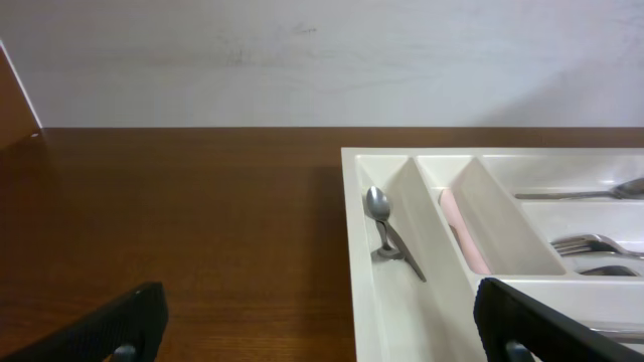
Straight-line distance, gripper fingertips to the fork at (x=591, y=242)?

36.1 cm

